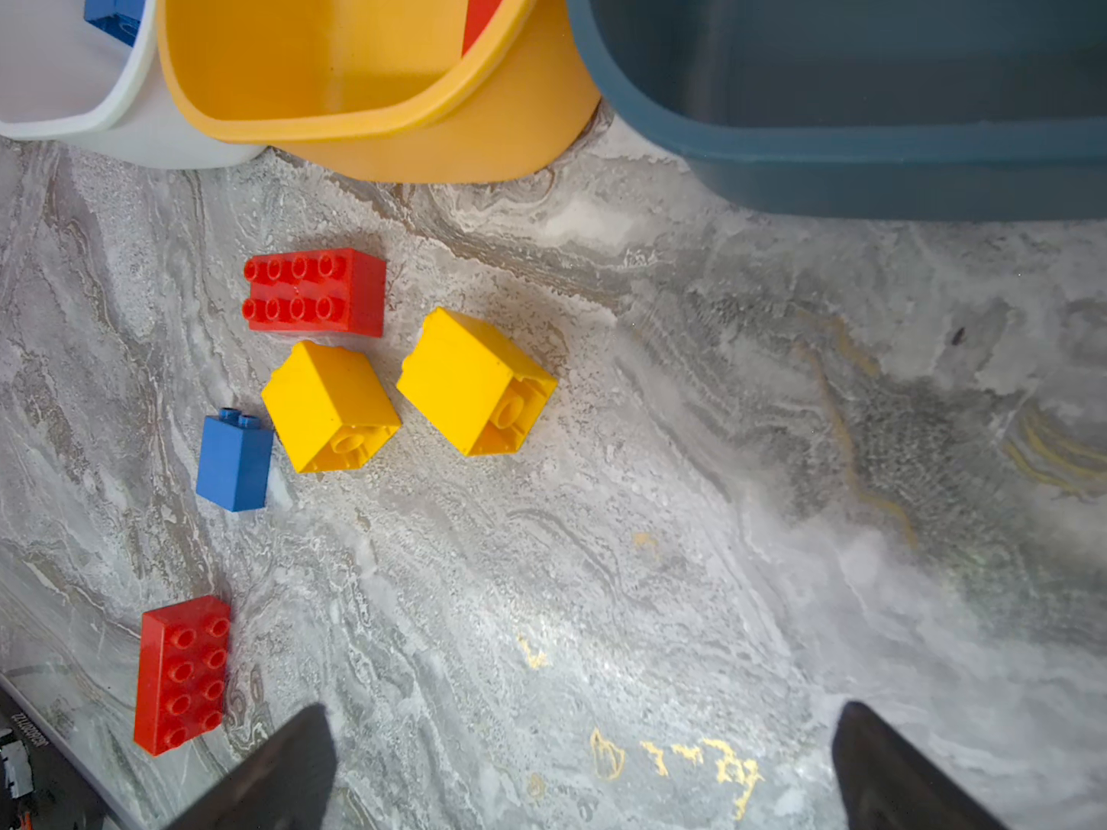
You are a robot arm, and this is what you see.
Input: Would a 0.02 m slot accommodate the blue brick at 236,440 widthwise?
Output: no
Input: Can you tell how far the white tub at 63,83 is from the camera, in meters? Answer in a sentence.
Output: The white tub at 63,83 has a depth from the camera of 0.272 m.
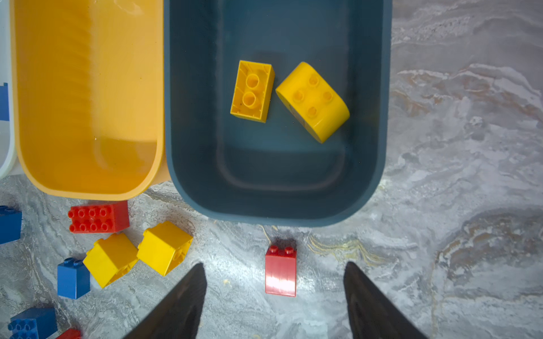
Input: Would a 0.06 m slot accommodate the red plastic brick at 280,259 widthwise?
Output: yes
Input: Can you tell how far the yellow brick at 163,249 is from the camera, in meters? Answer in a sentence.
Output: The yellow brick at 163,249 has a depth from the camera of 0.199 m.
